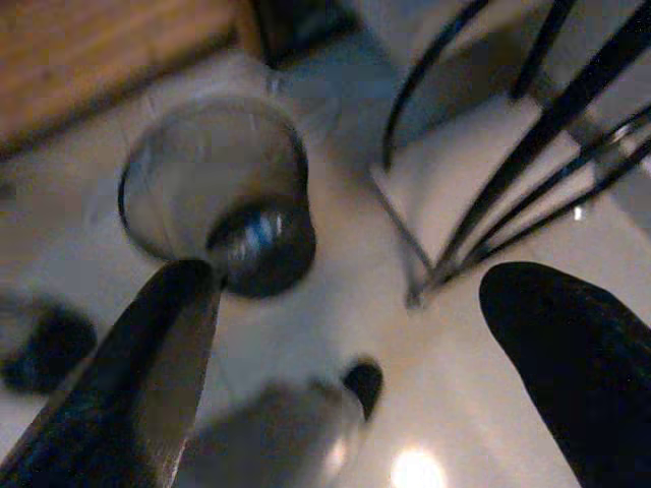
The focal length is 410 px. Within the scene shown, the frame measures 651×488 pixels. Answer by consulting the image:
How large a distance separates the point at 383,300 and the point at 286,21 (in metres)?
0.56

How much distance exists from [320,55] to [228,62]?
19.2 centimetres

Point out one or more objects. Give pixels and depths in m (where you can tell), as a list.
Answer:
- bin (220, 194)
- table legs (509, 173): 0.333 m

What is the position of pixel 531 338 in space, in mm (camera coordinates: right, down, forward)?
(42, 20, 83)

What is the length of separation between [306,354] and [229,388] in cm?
12.8

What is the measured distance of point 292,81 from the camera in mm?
818

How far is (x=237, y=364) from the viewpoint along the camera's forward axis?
63.9 centimetres

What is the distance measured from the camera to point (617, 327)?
6.5 centimetres

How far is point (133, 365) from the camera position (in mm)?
60

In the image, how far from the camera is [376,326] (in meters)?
0.64

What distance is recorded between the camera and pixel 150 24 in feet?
2.61

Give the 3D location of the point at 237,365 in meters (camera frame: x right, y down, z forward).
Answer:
(-0.138, 0.196, 0.639)

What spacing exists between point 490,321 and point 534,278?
21mm

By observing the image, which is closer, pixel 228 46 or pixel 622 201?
pixel 622 201

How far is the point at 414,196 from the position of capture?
65.1 centimetres

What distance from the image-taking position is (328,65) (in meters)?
0.82

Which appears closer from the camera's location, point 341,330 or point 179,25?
point 341,330

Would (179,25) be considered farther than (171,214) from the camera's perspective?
Yes
